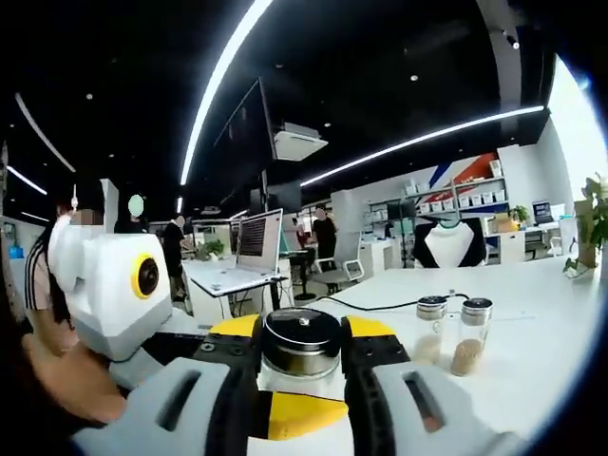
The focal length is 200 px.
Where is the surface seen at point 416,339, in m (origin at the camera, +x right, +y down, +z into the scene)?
(0.200, 0.195, 0.265)

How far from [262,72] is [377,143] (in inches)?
114.69

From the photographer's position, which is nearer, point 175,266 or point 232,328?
point 232,328

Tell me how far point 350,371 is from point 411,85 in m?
3.35

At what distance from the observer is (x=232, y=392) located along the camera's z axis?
45 millimetres

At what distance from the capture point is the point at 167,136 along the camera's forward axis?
272.3 cm

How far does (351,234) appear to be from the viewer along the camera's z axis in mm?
2533

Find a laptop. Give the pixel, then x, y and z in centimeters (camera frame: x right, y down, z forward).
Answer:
[252, 246], at (-21.1, 8.3, 84.6)

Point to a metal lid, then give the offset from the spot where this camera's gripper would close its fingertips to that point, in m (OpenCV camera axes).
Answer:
(301,334), offset (-0.011, 0.001, -0.034)

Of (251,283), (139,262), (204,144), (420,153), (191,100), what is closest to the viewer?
(139,262)

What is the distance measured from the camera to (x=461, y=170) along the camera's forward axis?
12.109 ft

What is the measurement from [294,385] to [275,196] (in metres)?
2.07

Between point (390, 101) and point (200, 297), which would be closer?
point (200, 297)

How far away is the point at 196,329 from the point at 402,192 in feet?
19.12

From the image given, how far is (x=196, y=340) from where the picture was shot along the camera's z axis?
0.11 meters

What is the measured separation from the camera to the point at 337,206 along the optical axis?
6.06 m

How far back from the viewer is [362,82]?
2.17 meters

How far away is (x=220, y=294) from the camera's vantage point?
54.1 cm

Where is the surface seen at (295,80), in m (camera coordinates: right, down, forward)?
(-0.069, -1.975, 2.164)
